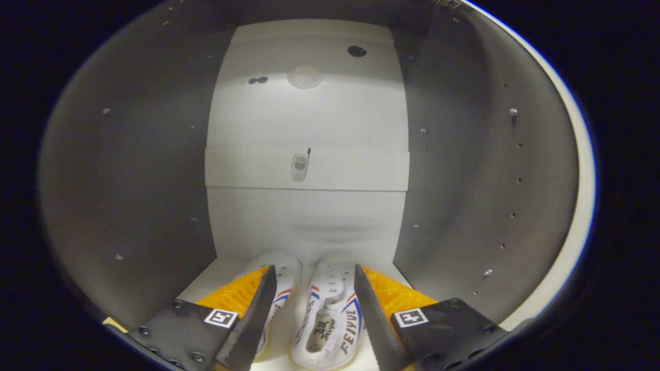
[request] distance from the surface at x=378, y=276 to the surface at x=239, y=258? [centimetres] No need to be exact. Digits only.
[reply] 30
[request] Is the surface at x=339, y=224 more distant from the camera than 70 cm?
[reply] no
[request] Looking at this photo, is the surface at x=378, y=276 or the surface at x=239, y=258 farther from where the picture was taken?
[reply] surface at x=239, y=258
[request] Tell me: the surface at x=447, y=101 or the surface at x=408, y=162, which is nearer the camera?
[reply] surface at x=447, y=101
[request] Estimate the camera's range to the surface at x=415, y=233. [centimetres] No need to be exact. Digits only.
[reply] 27
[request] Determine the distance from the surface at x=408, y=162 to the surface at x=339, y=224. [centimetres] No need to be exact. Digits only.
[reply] 17
